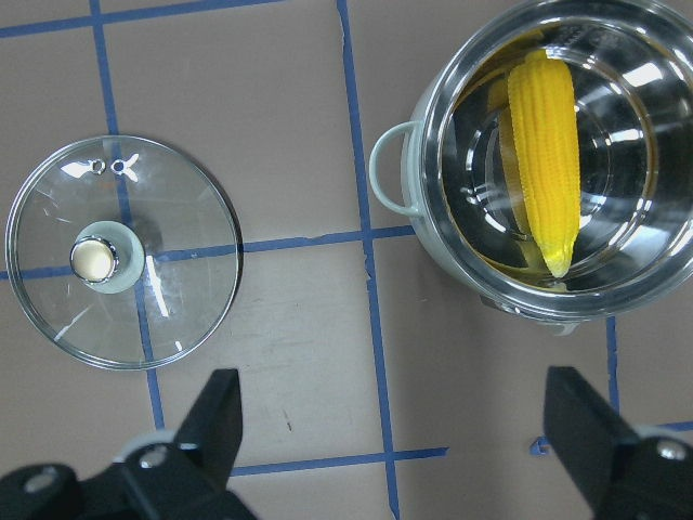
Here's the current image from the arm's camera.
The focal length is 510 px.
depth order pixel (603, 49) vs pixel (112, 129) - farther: pixel (112, 129)
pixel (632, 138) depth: 17.1in
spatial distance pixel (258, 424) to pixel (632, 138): 17.8in
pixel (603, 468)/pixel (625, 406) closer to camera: pixel (603, 468)
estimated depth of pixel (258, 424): 21.1in
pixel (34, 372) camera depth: 20.9in
